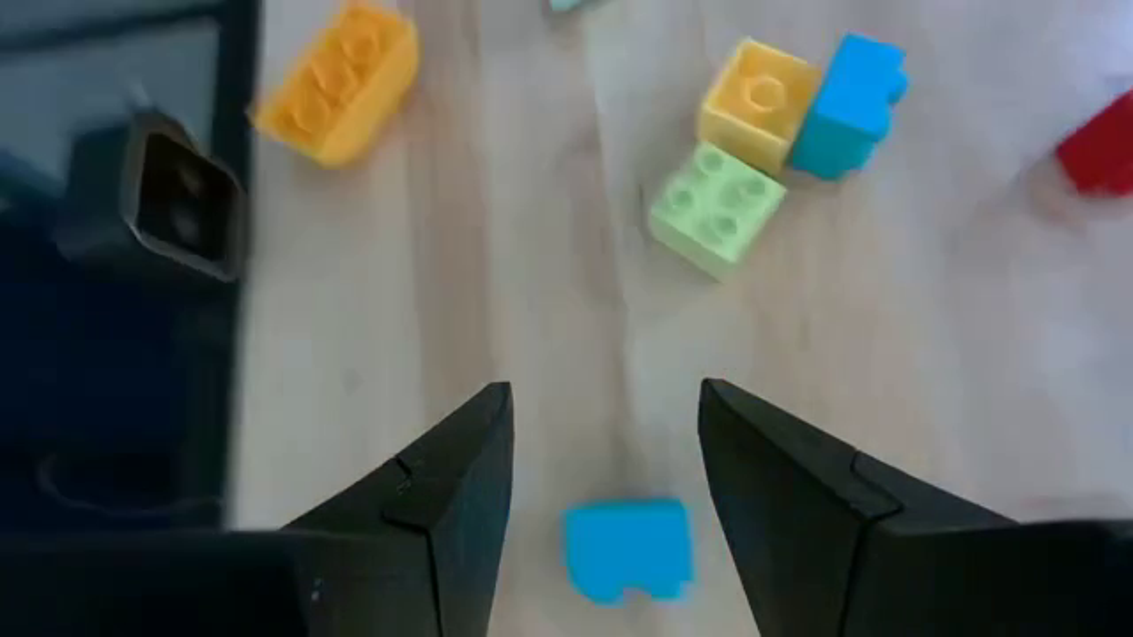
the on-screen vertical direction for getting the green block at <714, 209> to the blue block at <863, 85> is up
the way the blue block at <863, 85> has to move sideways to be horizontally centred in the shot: left.
